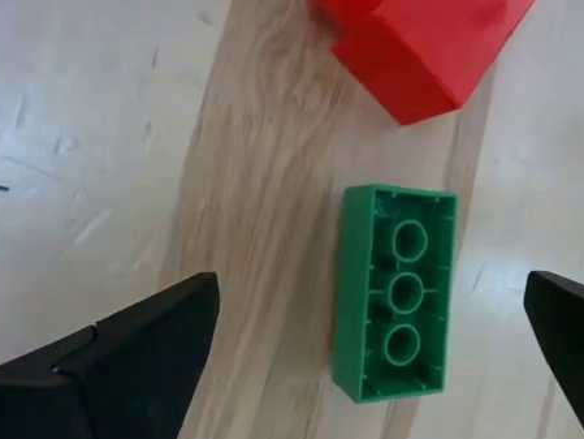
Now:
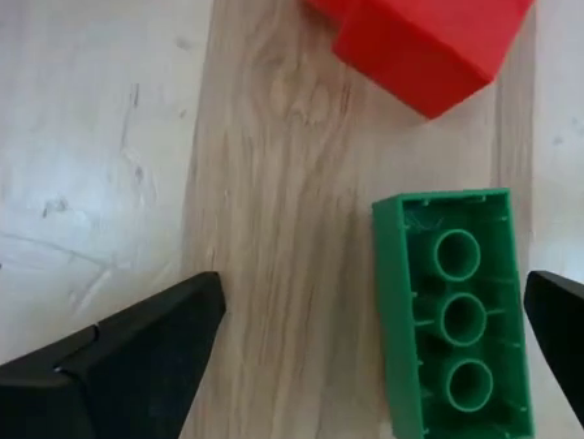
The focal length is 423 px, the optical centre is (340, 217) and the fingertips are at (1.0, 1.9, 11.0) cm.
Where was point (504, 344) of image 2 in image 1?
[432, 317]
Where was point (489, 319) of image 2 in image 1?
[425, 296]
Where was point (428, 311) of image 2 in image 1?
[377, 283]
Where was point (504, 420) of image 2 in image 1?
[423, 375]
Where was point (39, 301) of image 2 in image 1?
[42, 226]
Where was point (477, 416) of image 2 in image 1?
[403, 369]
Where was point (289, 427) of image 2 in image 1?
[246, 369]
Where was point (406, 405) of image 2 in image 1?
[350, 354]
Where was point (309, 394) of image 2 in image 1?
[267, 342]
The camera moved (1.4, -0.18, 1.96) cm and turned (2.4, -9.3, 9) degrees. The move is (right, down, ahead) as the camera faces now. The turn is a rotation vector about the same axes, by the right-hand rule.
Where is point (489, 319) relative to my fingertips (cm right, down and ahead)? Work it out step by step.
Same point in image 1: (425, 296)
Lens distortion: small
With the camera's turn undone = (425, 296) rotated by (-2.4, 9.3, -9) degrees = (514, 298)
Shift in x = 514 - 489 = 25 px
Pixels from centre = 514 - 340 = 174 px
Depth = (focal length * move right - pixels from centre * move ahead) / shift = (423 * 1.4 - 174 * 1.96) / 25 = (592.2 - 341.04) / 25 = 251.16 / 25 = 10.0 cm
Right of the camera = (x - centre x) * depth / focal length = (489 - 340) * 10.0 / 423 = 3.5 cm
Down from the camera = (y - centre y) * depth / focal length = (319 - 217) * 10.0 / 423 = 2.4 cm
From the fingertips = (right, down, depth) - fingertips = (3.5, 2.4, 10.0) - (1.0, 1.9, 11.0) = (2.5, 0.5, -1.0) cm
Is that point where the fingertips would close? maybe
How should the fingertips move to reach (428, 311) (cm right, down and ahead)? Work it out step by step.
Same point in image 1: (377, 283)
Lens distortion: small
With the camera's turn undone = (377, 283) rotated by (-2.4, 9.3, -9) degrees = (460, 291)
Shift in x = 460 - 428 = 32 px
Pixels from centre = 460 - 340 = 120 px
Depth = (focal length * move right - pixels from centre * move ahead) / shift = (423 * 1.4 - 120 * 1.96) / 32 = (592.2 - 235.2) / 32 = 357 / 32 = 11.2 cm
Right of the camera = (x - centre x) * depth / focal length = (428 - 340) * 11.2 / 423 = 2.3 cm
Down from the camera = (y - centre y) * depth / focal length = (311 - 217) * 11.2 / 423 = 2.5 cm
From the fingertips = (right, down, depth) - fingertips = (2.3, 2.5, 11.2) - (1.0, 1.9, 11.0) = (1.3, 0.6, 0.2) cm
Is that point where the fingertips would close? yes
